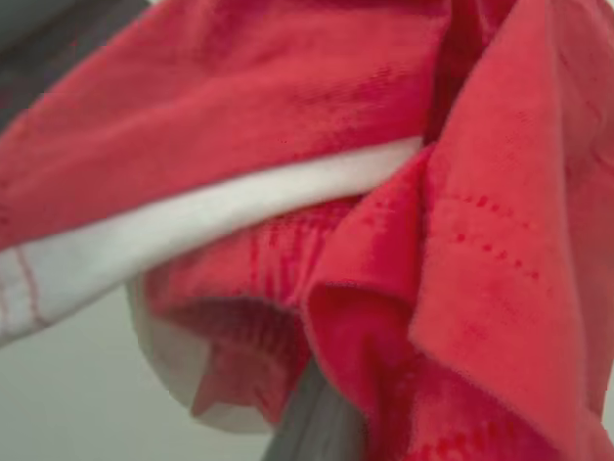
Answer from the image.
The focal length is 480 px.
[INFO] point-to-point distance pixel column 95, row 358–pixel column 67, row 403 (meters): 0.058
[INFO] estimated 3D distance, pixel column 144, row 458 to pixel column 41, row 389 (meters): 0.147
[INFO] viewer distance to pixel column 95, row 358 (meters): 0.618
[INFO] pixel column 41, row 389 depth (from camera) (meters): 0.601
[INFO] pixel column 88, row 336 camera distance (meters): 0.614
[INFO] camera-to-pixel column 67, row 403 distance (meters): 0.612
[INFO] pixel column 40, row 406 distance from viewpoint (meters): 0.602
